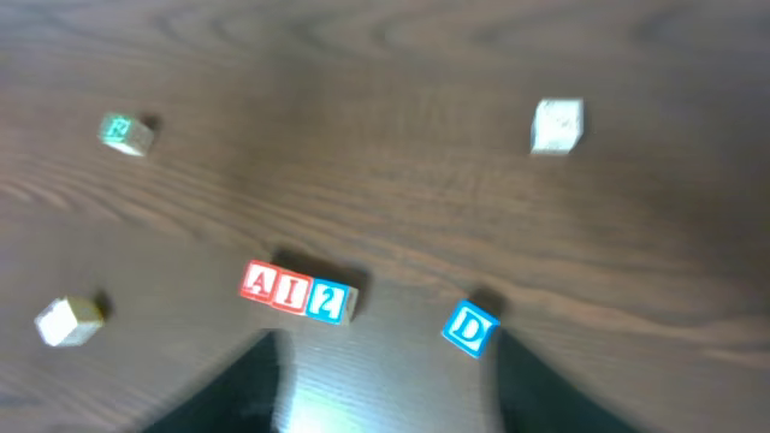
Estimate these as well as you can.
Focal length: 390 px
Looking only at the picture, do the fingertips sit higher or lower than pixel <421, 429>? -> Higher.
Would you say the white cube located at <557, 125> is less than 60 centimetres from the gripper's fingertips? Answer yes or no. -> Yes.
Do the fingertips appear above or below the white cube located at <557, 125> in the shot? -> Below.
